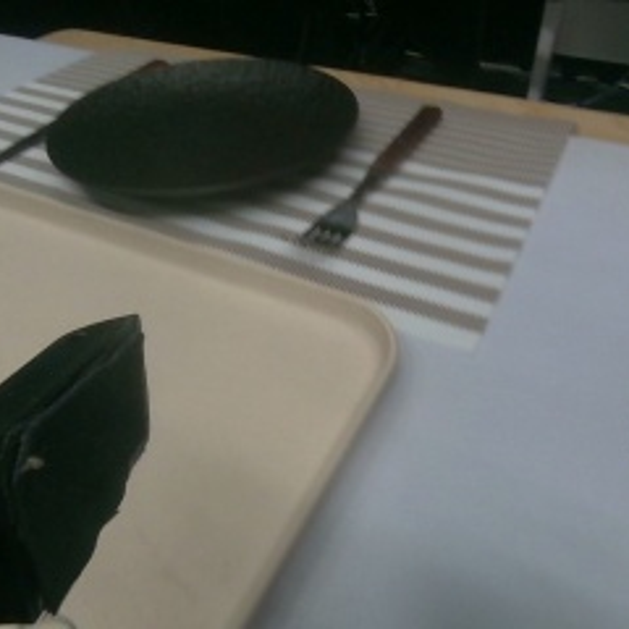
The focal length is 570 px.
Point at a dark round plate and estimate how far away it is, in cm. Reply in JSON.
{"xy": [203, 127], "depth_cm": 40.6}
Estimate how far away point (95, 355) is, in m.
0.076
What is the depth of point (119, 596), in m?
0.177
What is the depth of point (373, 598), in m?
0.177
